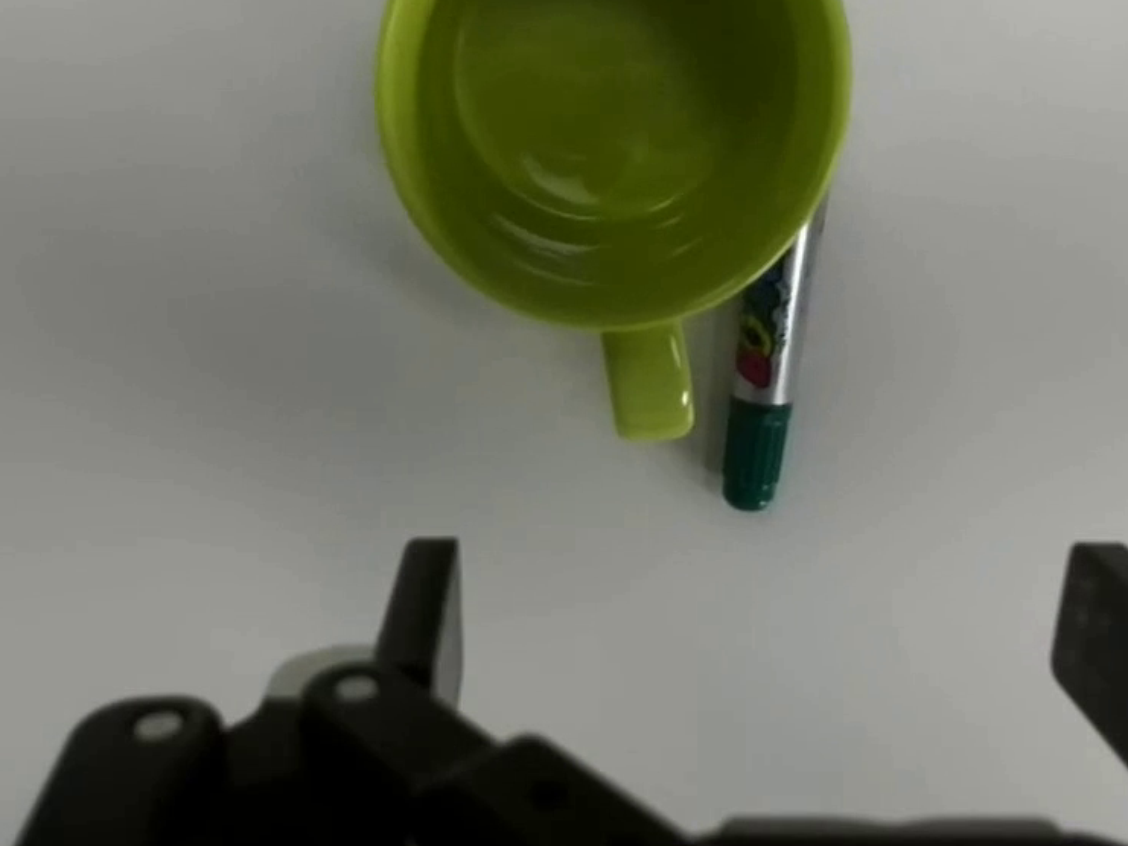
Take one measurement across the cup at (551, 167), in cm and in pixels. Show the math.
Actual size ~ 8.2 cm
Endpoints: (388, 167), (831, 167)
Size in the image = 831 - 388 = 443 px
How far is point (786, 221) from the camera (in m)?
0.21
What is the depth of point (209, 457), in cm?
32.8
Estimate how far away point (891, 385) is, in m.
0.32
